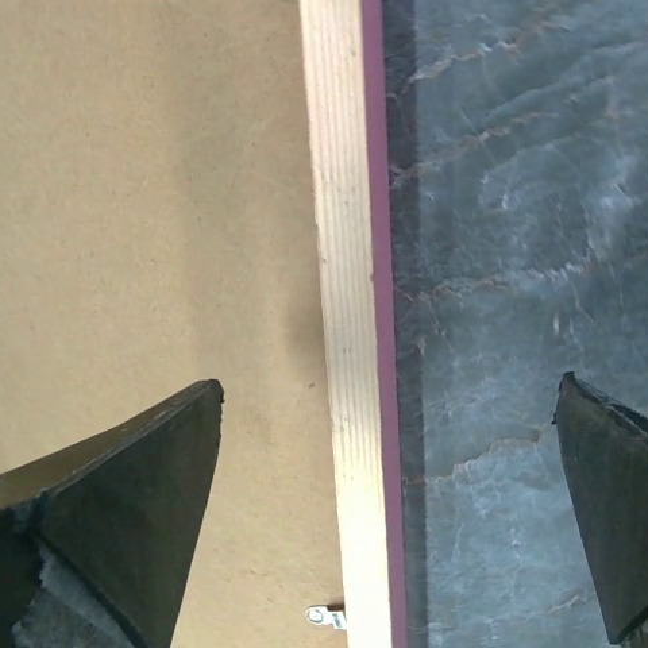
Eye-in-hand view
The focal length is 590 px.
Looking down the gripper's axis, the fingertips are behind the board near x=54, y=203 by 67 mm.
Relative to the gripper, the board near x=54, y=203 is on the left.
